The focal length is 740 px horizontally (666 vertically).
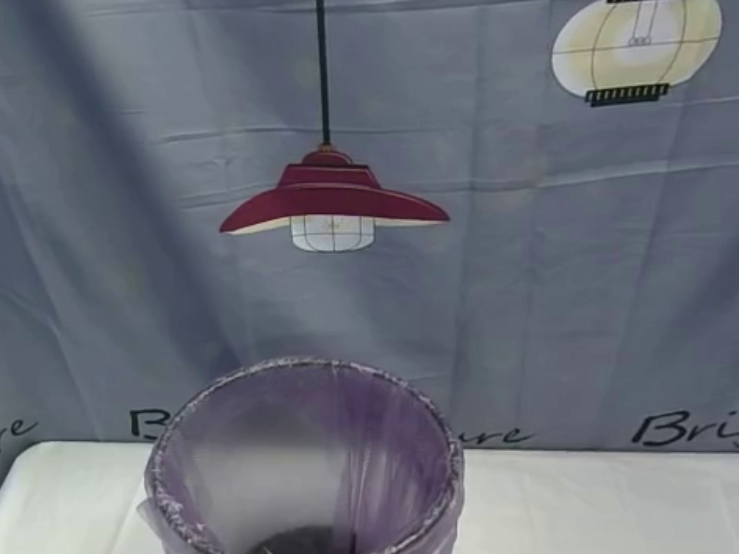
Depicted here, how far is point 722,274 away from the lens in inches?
29.05

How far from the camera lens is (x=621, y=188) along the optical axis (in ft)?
2.21

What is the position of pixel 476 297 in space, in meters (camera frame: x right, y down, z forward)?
(0.102, 0.022, 0.732)

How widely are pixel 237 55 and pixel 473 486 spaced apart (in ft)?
1.97

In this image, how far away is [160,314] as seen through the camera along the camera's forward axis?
2.469 feet

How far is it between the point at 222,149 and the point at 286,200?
0.253 ft

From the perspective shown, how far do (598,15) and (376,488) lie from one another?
1.515 ft

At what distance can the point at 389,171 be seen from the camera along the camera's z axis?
64.6 cm

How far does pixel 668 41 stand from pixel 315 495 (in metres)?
0.53

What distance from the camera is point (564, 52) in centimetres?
59.6

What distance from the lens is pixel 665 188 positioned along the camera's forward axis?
0.67m

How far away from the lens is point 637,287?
732 mm

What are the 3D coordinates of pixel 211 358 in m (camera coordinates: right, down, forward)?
(-0.175, 0.100, 0.806)

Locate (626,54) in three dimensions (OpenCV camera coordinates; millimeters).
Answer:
(194, -187, 603)

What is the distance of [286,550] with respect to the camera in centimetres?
73.5

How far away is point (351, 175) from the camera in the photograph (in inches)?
25.62

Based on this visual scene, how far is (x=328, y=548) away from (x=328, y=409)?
0.553 ft
